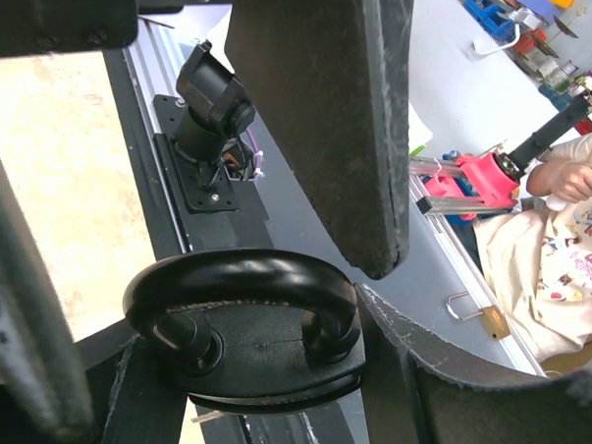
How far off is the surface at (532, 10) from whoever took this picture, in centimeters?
Maybe 200.1 cm.
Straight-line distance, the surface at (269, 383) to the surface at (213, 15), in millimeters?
~730 mm
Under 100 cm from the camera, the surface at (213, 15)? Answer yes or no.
Yes
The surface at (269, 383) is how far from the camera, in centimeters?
Approximately 9.7 cm.
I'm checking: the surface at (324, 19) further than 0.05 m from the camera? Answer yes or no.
Yes
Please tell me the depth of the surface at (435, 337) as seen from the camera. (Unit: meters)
Maybe 0.091 m.
